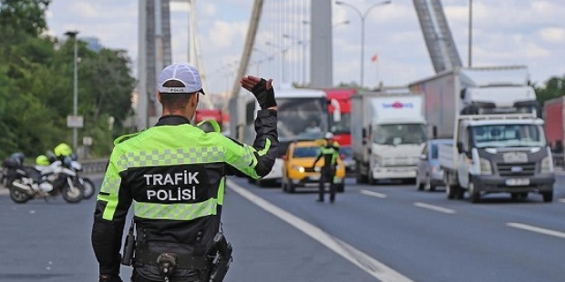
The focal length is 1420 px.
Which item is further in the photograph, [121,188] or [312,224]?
[312,224]

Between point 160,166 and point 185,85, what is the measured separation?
14.3 inches

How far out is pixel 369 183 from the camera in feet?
163

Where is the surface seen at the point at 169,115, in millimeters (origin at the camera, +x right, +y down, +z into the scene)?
(-484, -112, 6130)

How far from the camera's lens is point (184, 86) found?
609cm

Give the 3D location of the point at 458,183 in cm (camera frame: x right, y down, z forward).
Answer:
(416, 100, 3362)

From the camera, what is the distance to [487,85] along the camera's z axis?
42.3 m

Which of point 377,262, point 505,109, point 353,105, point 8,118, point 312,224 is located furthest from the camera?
point 8,118

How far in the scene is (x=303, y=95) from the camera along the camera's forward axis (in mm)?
49996

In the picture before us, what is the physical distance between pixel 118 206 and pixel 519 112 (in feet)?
119

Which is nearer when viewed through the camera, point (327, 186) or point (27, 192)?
point (27, 192)

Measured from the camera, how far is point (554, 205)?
30.2 m

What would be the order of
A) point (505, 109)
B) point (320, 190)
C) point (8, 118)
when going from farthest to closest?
point (8, 118), point (505, 109), point (320, 190)

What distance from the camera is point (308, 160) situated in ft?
133

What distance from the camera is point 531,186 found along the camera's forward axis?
30.9 m

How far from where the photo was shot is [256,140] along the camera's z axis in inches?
254

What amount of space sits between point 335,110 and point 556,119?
20.0m

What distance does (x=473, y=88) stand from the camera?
42.0m

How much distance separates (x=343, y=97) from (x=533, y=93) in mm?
19669

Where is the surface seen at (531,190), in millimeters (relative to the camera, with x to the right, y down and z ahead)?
(5427, 1081, 30988)

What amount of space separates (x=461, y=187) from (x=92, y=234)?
92.1 ft

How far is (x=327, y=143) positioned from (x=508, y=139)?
4.11 meters
